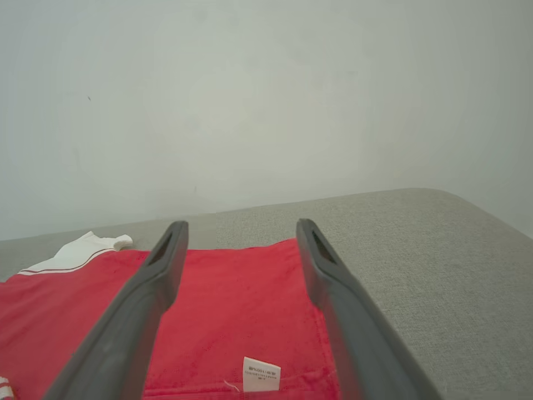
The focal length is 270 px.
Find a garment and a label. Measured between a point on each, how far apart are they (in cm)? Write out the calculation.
Garment: at (242, 314), depth ≈ 26.7 cm
Label: at (262, 373), depth ≈ 19.9 cm
Difference across the image ≈ 2.2 cm
Depth difference = 26.7 - 19.9 = 6.8 cm
Distance = sqrt(difference across the image^2 + depth difference^2) = sqrt(2.2^2 + 6.8^2) = 7.1 cm
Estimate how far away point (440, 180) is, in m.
0.648
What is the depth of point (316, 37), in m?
0.545
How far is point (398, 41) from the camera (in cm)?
54.0
